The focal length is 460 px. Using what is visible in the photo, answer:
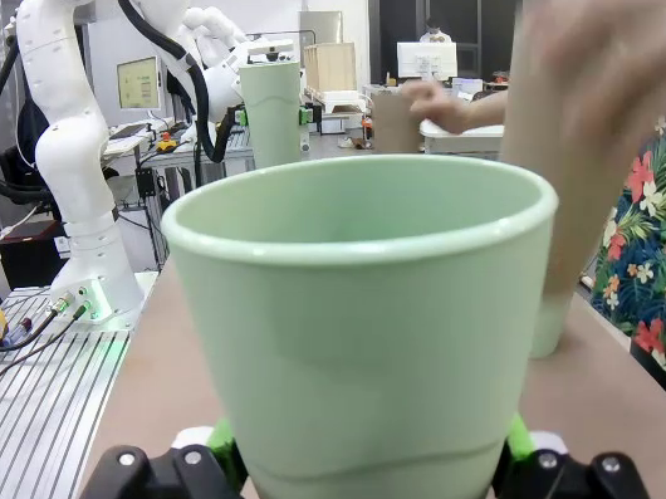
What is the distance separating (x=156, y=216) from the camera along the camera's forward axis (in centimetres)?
242.1

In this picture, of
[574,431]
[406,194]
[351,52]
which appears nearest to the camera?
[406,194]

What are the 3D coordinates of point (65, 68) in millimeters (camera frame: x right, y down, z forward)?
(-463, -312, 640)

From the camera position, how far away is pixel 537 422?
14.87 inches

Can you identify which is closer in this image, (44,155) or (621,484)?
(621,484)

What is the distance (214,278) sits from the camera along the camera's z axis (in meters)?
0.068

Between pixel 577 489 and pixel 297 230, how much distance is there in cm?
9.7

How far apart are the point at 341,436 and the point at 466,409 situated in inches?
0.90

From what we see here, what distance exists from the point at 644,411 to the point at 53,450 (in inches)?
29.75

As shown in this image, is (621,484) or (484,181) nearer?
(621,484)

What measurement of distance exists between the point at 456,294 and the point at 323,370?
2.3 centimetres

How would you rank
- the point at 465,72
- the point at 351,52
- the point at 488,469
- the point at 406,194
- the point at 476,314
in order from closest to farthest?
the point at 476,314 → the point at 488,469 → the point at 406,194 → the point at 351,52 → the point at 465,72

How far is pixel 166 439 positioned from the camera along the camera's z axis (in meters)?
0.389

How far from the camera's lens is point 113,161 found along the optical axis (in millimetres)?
2404

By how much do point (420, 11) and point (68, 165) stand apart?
6524mm

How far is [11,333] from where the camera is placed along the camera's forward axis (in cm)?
75.1

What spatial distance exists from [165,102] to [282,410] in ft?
11.588

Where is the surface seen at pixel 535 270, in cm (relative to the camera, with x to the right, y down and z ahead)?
(3.5, 0.4, 7.2)

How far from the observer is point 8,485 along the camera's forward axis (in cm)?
45.0

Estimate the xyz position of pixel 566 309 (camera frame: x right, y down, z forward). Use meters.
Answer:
(0.254, 0.066, 0.443)

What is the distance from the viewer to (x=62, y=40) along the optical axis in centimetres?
61.5

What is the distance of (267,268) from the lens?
62mm
